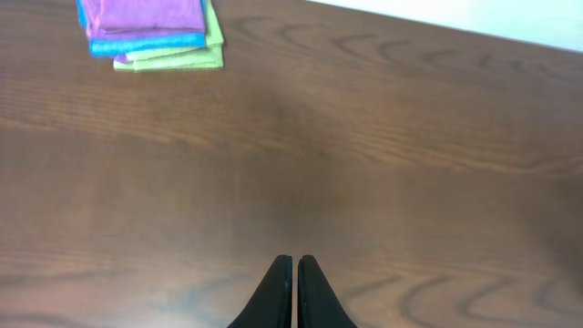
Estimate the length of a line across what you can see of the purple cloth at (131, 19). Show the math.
Actual size ~ 15.6 cm
Opposite edges: (87, 19), (203, 19)
Apparent size = 203 - 87 = 116 px
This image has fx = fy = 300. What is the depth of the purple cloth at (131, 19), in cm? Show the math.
Depth = focal length * actual size / apparent size = 300 * 15.6 / 116 = 40.3 cm
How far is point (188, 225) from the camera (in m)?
0.400
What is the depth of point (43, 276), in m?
0.349
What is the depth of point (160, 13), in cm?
40.4
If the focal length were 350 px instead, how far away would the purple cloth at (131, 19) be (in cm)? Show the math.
Depth = focal length * actual size / apparent size = 350 * 15.6 / 116 = 47.1 cm
